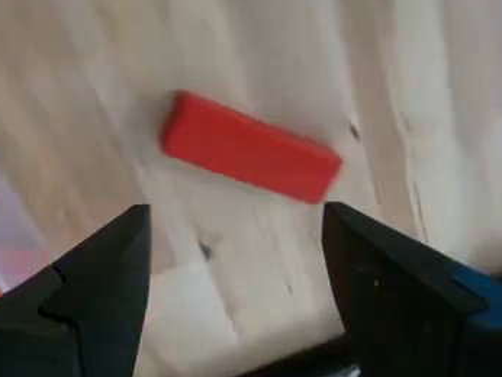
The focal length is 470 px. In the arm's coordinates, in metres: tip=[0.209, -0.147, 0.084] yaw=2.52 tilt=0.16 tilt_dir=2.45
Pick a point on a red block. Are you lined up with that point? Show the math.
Red block: at (253, 151)
Spot straight below the gripper: (192, 113)
Error right in the image: about 0.026 m
Error up in the image: about -0.019 m
Image right, in the arm's axes = (cos(yaw), sin(yaw)) = (cos(2.52), sin(2.52)) = (-0.813, 0.582)
Image up, in the arm's axes = (-sin(yaw), cos(yaw)) = (-0.582, -0.813)
Move = error right * image right + error up * image up = 0.026 * (-0.813, 0.582) + (-0.019) * (-0.582, -0.813) = (-0.010, 0.031) m
Goal = tip + move = (0.209, -0.147) + (-0.010, 0.031) = (0.199, -0.116) m
Distance to move = sqrt((-0.010)^2 + 0.031^2) = 0.033 m
Lined up (within 0.02 m)? 0.033 >= 0.02, so no
